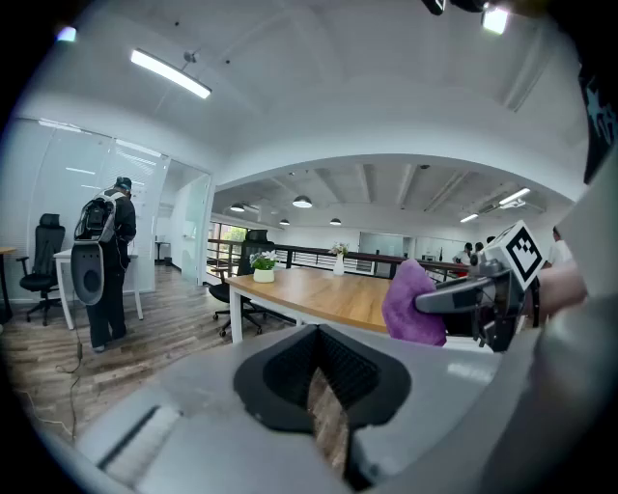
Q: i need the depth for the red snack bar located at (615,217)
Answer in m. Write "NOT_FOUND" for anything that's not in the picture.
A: NOT_FOUND
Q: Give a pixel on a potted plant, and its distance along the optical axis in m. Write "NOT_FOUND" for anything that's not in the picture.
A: (262,266), 0.85 m
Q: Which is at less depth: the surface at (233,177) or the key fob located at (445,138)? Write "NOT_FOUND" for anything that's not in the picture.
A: NOT_FOUND
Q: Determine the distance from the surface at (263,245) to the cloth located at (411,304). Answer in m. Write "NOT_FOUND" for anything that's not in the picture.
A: 1.76 m
